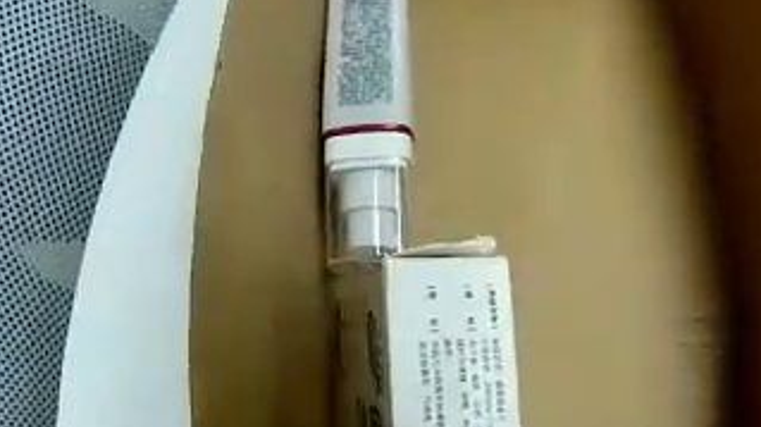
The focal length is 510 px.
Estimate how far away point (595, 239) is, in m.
0.164
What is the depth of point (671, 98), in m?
0.179
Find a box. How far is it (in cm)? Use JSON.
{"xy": [666, 91], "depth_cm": 17.9}
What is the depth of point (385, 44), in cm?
15.5
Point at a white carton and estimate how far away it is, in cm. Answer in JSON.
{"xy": [428, 320], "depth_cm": 8.7}
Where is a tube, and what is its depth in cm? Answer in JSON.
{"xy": [368, 139], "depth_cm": 14.8}
